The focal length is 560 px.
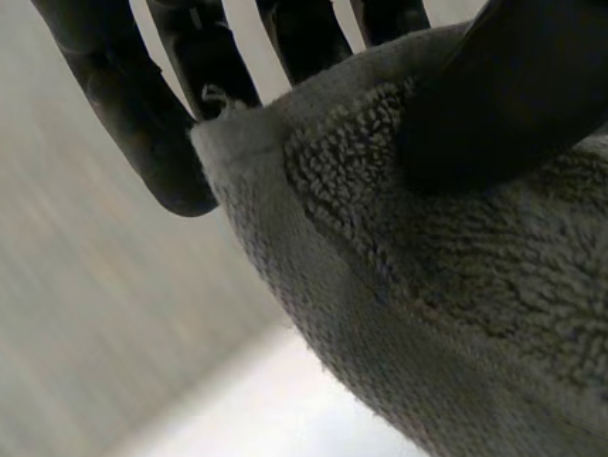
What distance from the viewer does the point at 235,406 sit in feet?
1.608

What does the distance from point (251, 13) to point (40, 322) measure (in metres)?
0.338

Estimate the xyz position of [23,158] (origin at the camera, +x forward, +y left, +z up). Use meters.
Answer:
(0.495, 0.239, 0.061)

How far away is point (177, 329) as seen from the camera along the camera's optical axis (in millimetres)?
535

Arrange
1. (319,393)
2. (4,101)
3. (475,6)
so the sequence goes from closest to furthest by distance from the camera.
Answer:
(319,393) < (4,101) < (475,6)

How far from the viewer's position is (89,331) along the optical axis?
51.9 centimetres

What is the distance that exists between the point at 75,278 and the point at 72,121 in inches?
5.46

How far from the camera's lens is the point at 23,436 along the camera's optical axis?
51.5 cm

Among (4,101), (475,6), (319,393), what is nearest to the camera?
(319,393)

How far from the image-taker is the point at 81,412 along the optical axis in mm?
523

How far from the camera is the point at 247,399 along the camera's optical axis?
48.6 cm

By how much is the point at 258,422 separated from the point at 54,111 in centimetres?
31.5

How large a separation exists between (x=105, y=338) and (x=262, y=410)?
6.73 inches

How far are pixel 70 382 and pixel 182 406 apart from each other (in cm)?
10.2

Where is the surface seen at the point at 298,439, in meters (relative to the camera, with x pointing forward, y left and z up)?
(0.373, 0.003, -0.140)

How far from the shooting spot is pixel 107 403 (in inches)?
20.74

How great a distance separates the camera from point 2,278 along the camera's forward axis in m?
0.500

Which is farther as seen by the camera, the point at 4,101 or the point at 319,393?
the point at 4,101

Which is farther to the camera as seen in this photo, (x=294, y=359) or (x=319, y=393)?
(x=294, y=359)

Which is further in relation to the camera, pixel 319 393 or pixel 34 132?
pixel 34 132

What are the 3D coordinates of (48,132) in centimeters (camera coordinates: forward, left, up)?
(49.7, 21.9, 8.3)

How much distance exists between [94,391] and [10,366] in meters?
0.072

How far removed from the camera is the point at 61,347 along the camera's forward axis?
20.27 inches
